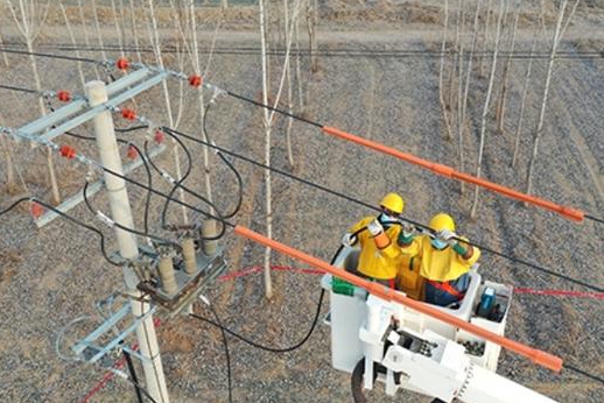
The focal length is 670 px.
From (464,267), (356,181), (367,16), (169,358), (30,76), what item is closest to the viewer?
(464,267)

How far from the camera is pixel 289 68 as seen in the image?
21.3m

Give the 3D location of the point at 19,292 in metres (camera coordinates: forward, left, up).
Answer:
(13.88, 5.85, -1.90)

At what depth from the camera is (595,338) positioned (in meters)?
12.6

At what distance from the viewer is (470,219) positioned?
15.9 m

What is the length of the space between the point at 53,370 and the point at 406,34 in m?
19.7

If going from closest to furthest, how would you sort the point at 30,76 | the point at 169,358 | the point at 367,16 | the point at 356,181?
the point at 169,358
the point at 356,181
the point at 30,76
the point at 367,16

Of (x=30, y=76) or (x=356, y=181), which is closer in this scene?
(x=356, y=181)

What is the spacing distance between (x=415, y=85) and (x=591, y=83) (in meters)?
5.89

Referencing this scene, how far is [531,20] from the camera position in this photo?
27.8m

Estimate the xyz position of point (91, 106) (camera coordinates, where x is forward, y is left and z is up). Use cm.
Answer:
(583, 182, 82)

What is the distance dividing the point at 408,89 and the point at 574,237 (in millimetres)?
8695

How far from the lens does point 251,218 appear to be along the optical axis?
53.4 ft

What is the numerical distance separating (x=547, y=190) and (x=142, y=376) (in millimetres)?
10901

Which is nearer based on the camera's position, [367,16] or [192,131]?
[192,131]

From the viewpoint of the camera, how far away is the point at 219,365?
40.5 feet

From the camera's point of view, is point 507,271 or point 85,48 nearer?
point 507,271

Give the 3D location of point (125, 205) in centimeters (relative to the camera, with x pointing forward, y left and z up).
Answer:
(632, 166, -4)

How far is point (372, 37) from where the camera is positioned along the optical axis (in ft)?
87.5

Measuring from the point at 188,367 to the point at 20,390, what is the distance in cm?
294

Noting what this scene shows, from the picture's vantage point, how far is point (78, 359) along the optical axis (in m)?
5.93

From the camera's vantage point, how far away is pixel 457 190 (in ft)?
55.7

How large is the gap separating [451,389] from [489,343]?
0.69 metres
